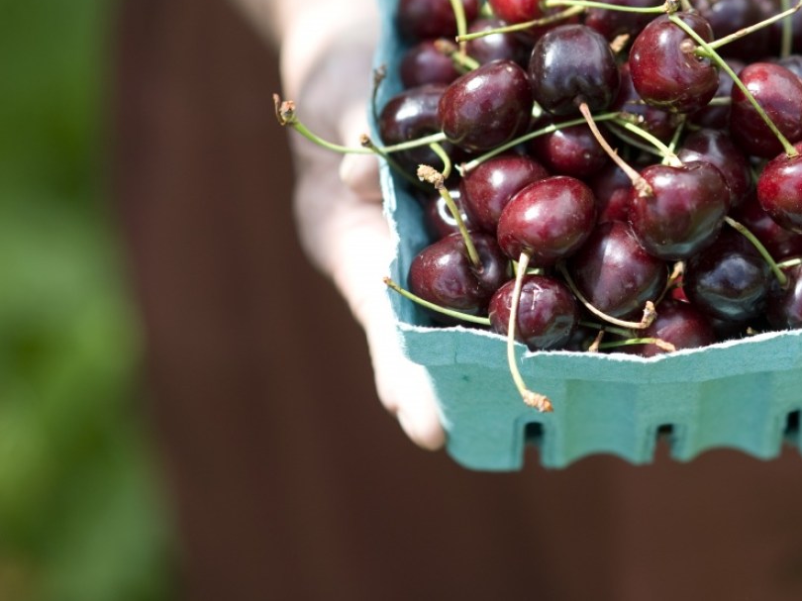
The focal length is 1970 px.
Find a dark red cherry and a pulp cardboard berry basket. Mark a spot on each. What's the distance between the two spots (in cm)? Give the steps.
Dark red cherry: pixel (679, 209), depth ≈ 41.8 cm
Pulp cardboard berry basket: pixel (684, 381), depth ≈ 43.0 cm
Difference across the image ≈ 3.8 cm
Depth difference = 43.0 - 41.8 = 1.2 cm
Total distance = sqrt(difference across the image^2 + depth difference^2) = sqrt(3.8^2 + 1.2^2) = 4.0 cm
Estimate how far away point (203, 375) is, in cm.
67.9
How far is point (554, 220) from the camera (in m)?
0.426
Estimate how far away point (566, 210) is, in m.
0.428
